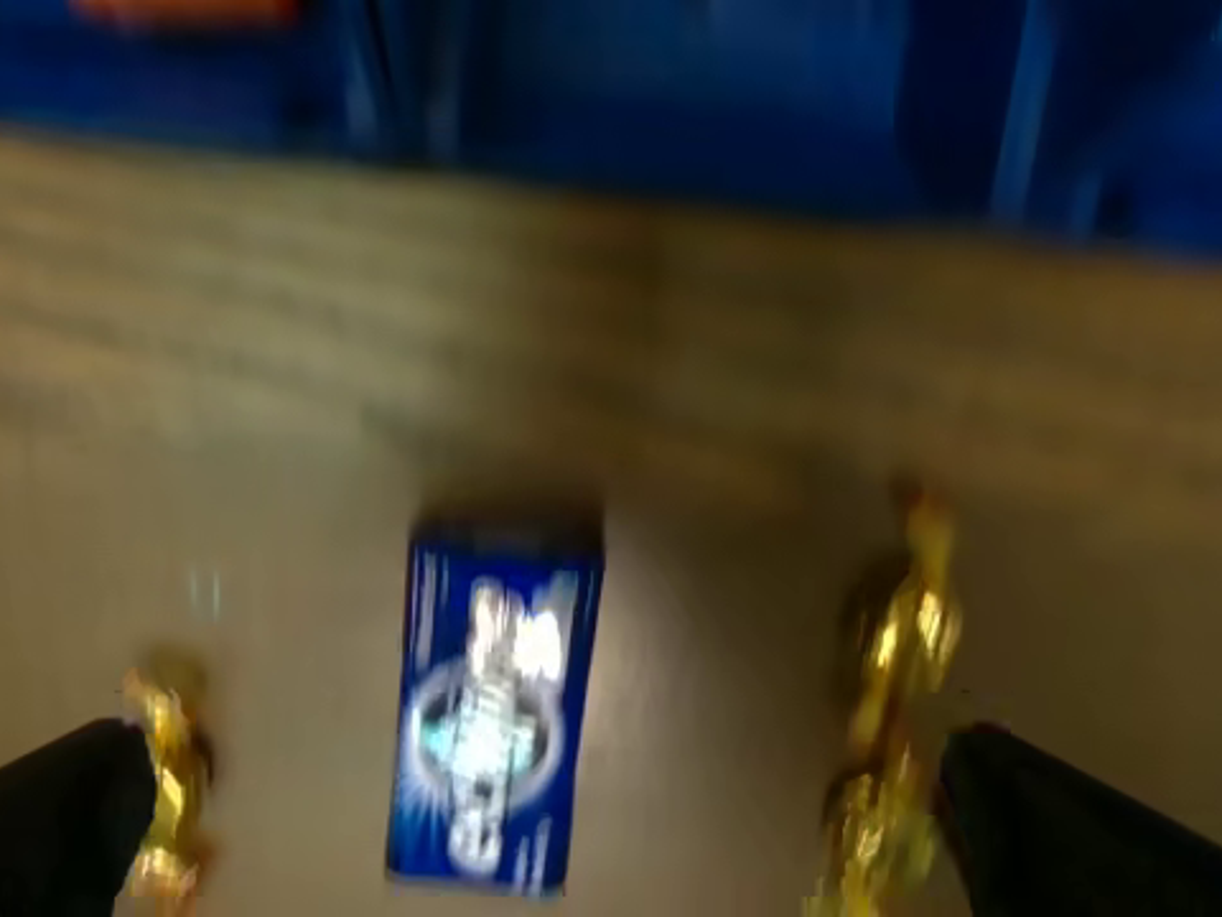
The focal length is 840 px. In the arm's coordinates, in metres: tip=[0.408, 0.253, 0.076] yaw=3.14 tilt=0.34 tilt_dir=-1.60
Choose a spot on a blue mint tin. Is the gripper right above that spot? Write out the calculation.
Blue mint tin: pixel (502, 574)
Where the gripper would land: (560, 572)
Offset right in the image: about -0.011 m
Offset up in the image: about 0.000 m
Image right, in the arm's axes = (cos(yaw), sin(yaw)) = (cos(3.14), sin(3.14)) = (-1.000, 0.002)
Image up, in the arm's axes = (-sin(yaw), cos(yaw)) = (-0.002, -1.000)
Move = offset right * image right + offset up * image up = -0.011 * (-1.000, 0.002) + 0.000 * (-0.002, -1.000) = (0.011, 0.000) m
Target = tip + move = (0.408, 0.253) + (0.011, 0.000) = (0.419, 0.253) m
Length of the move = sqrt(0.011^2 + 0.000^2) = 0.011 m
Lined up (within 0.02 m)? 0.011 < 0.02, so yes
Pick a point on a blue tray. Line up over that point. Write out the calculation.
Blue tray: pixel (276, 87)
Where the gripper would land: (560, 572)
Offset right in the image: about -0.052 m
Offset up in the image: about 0.088 m
Image right, in the arm's axes = (cos(yaw), sin(yaw)) = (cos(3.14), sin(3.14)) = (-1.000, 0.002)
Image up, in the arm's axes = (-sin(yaw), cos(yaw)) = (-0.002, -1.000)
Move = offset right * image right + offset up * image up = -0.052 * (-1.000, 0.002) + 0.088 * (-0.002, -1.000) = (0.052, -0.088) m
Target = tip + move = (0.408, 0.253) + (0.052, -0.088) = (0.460, 0.165) m
Length of the move = sqrt(0.052^2 + (-0.088)^2) = 0.102 m
Lined up before the move (within 0.02 m)? 0.102 >= 0.02, so no
